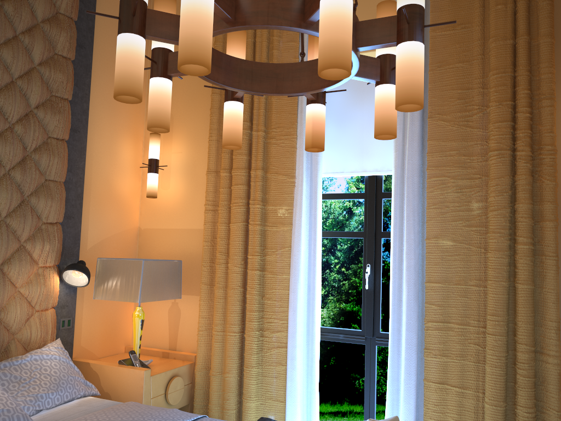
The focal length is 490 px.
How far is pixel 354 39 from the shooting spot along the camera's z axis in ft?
5.17

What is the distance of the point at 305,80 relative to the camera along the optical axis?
6.48 feet

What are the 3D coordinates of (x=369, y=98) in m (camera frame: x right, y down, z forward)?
(0.69, -0.95, 3.76)

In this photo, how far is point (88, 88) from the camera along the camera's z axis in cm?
365

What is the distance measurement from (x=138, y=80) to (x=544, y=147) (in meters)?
2.43

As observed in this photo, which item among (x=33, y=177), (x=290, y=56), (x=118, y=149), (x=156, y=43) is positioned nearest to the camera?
(x=156, y=43)

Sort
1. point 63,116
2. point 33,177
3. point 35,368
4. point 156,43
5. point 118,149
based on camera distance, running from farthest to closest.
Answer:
point 118,149 > point 63,116 > point 33,177 > point 35,368 > point 156,43

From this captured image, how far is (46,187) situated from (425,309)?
264 centimetres

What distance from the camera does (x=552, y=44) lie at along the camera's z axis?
292 centimetres

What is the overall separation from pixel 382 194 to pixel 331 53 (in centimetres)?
255

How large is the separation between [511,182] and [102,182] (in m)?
2.96

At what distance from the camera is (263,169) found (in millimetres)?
3628

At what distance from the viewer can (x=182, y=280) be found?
13.2ft

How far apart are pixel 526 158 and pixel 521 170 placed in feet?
0.25

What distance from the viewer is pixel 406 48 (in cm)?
150

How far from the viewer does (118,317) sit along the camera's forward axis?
4.02 metres

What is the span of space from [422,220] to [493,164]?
0.57 m

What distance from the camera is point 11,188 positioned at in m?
3.01

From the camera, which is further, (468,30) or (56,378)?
(468,30)

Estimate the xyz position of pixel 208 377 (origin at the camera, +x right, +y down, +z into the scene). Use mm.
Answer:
(-547, 1188, 3685)

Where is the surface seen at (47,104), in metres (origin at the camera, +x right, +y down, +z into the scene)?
(-1.57, -0.78, 3.28)

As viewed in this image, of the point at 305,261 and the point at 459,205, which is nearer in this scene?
the point at 459,205

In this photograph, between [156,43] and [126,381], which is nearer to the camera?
[156,43]
